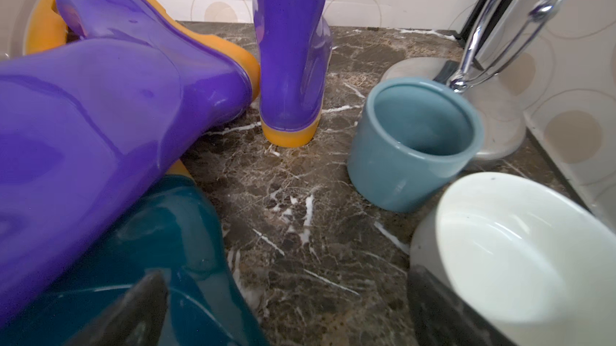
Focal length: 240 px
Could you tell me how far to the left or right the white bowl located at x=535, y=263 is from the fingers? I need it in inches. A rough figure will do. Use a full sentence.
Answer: To line the gripper up with the white bowl located at x=535, y=263, it needs to move 7 inches right.
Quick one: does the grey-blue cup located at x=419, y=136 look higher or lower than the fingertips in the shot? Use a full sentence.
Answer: In the shot, the grey-blue cup located at x=419, y=136 appears higher than the fingertips.
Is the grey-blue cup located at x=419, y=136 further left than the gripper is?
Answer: No.
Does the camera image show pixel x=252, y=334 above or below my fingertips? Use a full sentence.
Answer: In the camera image, pixel x=252, y=334 is below the fingertips.
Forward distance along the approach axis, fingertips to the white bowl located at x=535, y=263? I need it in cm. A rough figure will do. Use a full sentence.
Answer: In the gripper's forward direction, the gap from the tips to the white bowl located at x=535, y=263 measures 5 centimetres.
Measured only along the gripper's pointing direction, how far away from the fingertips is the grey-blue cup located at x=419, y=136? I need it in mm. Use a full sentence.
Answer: Along the tool axis, the grey-blue cup located at x=419, y=136 sits beyond the tool tip by 124 millimetres.
